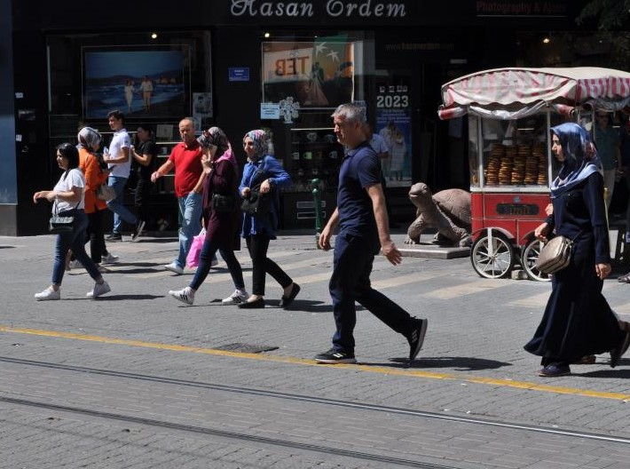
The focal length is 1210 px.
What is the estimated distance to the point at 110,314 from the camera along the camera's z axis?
461 inches

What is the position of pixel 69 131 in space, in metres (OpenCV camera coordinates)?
(-3.98, -1.66, 19.62)

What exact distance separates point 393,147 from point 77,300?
9023mm

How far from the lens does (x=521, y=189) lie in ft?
44.5

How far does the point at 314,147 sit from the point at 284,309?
8526 mm

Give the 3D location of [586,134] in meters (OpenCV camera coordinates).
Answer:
(1.86, -0.68, 8.27)

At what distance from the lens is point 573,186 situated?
8.27 meters

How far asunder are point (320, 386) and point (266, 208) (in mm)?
3755

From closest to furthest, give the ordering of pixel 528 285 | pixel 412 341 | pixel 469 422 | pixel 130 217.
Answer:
pixel 469 422
pixel 412 341
pixel 528 285
pixel 130 217

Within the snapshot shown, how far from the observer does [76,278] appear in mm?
14461

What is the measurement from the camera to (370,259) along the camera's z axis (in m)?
8.85

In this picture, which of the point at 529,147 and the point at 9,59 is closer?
the point at 529,147

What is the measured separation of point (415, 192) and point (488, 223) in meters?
2.09

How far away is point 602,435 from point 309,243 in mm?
11387

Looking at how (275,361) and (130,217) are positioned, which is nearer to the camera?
(275,361)

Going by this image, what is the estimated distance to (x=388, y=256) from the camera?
8.46 metres

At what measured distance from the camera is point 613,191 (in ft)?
55.6

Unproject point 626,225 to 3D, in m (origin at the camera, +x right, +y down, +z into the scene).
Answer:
(3.59, -0.11, 13.94)

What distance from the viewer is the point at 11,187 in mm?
19484

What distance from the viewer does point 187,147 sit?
14.3 m

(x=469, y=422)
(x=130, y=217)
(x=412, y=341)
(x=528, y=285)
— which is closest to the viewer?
(x=469, y=422)

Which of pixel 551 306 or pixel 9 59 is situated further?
pixel 9 59

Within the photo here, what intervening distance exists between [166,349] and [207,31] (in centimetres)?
1073
